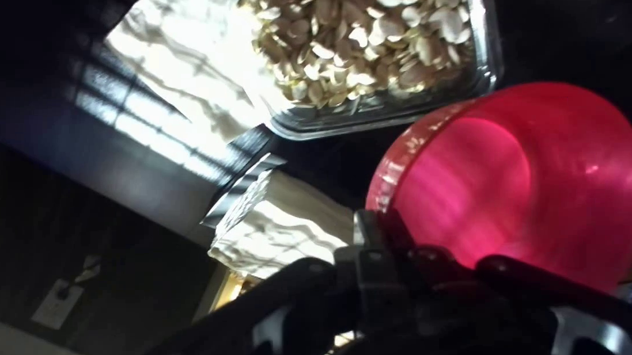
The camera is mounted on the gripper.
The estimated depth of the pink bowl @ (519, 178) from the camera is 21 centimeters.
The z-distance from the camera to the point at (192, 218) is 70 centimeters.
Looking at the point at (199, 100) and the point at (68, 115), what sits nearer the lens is the point at (199, 100).
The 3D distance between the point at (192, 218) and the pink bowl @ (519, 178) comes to 59 centimeters.
